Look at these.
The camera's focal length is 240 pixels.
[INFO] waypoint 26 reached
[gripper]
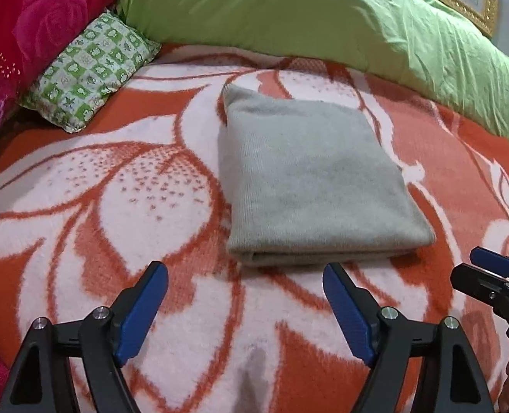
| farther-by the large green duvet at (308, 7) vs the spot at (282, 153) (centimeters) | 15.3 |
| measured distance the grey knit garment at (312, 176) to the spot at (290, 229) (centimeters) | 7.2 |
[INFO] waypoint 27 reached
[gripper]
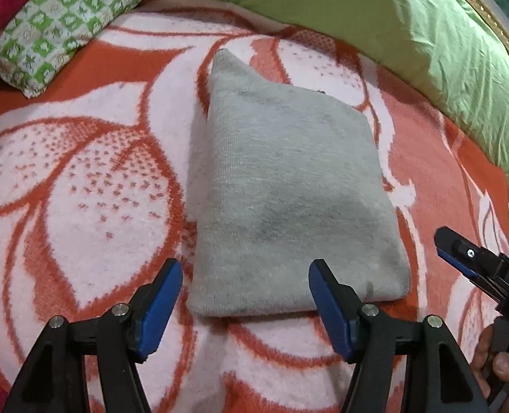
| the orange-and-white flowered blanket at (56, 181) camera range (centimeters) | 21.3 |
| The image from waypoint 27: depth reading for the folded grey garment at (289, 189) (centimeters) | 22.1 |
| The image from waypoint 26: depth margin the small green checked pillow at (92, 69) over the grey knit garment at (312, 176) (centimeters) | 13.7 |
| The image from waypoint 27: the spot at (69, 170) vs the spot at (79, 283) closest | spot at (79, 283) |
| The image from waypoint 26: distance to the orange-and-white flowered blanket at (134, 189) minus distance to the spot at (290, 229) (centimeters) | 7.3 |
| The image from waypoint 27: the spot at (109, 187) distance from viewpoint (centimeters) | 23.6 |
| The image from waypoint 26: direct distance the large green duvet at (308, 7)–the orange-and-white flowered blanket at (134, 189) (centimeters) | 57.8 |
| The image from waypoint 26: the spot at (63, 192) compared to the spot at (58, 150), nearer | spot at (63, 192) |
